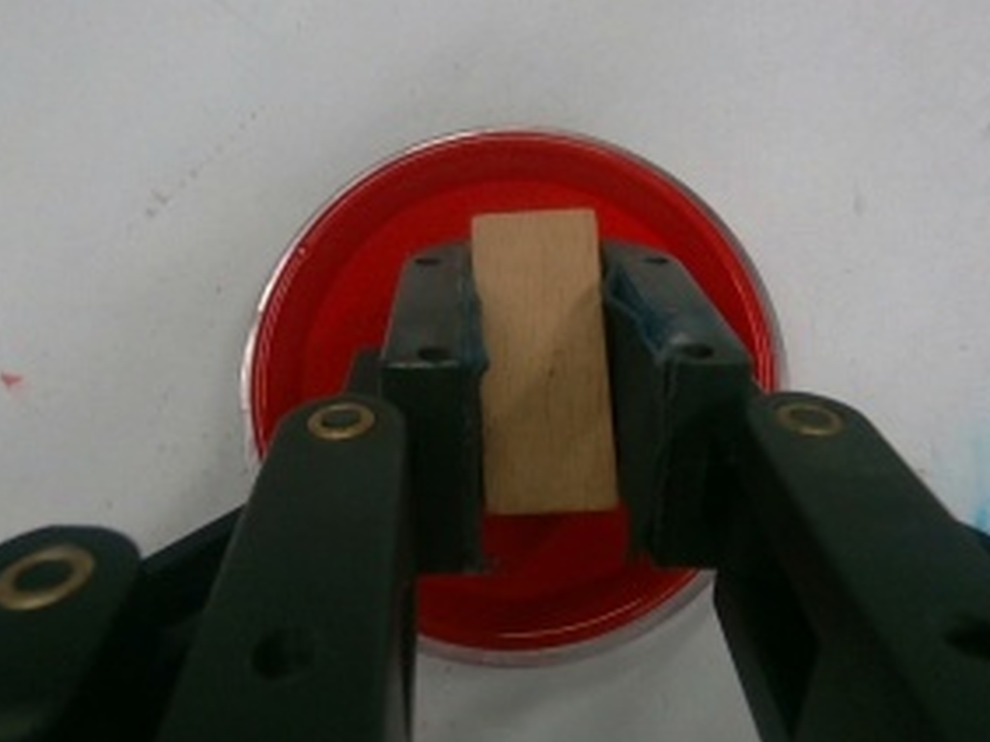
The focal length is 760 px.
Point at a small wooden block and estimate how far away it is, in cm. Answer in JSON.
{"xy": [536, 246], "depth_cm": 9.5}
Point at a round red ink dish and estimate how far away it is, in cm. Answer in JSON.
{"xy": [564, 596], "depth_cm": 10.5}
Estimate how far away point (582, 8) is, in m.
0.136
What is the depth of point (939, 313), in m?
0.124
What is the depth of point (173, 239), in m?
0.131
